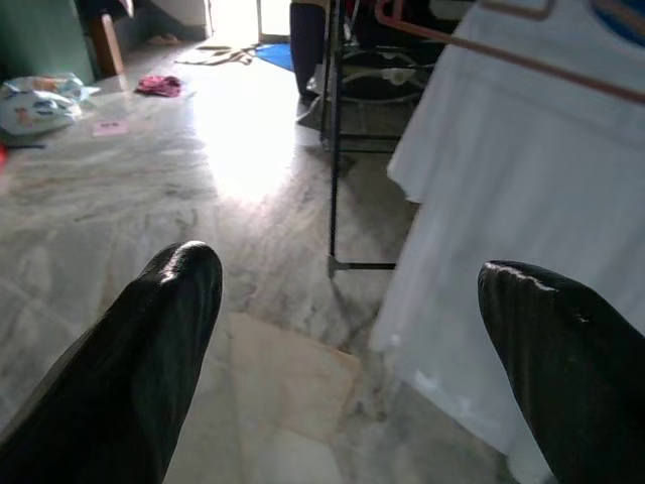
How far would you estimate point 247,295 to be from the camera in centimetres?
109.5

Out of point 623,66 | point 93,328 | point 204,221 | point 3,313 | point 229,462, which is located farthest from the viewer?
point 204,221

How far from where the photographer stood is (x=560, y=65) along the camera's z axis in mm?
485

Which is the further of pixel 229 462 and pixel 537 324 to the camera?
pixel 229 462

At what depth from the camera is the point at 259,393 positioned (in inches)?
35.07

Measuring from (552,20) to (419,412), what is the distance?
0.749m

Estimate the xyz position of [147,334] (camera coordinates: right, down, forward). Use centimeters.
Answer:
(-2.9, 1.5, 6.5)

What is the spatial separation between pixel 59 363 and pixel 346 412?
0.887m

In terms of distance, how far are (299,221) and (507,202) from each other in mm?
848

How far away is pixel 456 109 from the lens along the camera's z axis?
0.602 metres

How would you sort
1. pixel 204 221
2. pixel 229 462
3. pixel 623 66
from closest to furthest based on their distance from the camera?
pixel 623 66 < pixel 229 462 < pixel 204 221

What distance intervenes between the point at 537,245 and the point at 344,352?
0.543 metres

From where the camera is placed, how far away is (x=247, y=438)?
0.823 meters

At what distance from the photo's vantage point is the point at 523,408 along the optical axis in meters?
0.086

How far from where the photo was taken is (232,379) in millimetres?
910

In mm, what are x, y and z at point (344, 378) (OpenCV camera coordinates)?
(34, 311, 933)

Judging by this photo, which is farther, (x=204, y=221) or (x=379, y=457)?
(x=204, y=221)

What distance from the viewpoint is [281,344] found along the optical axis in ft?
3.242

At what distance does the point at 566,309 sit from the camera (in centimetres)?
7.2

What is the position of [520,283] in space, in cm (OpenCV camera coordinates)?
(3.9, 0.9, 8.5)

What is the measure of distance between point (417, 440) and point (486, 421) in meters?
0.142

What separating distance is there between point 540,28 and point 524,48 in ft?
0.084

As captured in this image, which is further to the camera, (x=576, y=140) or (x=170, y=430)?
(x=576, y=140)
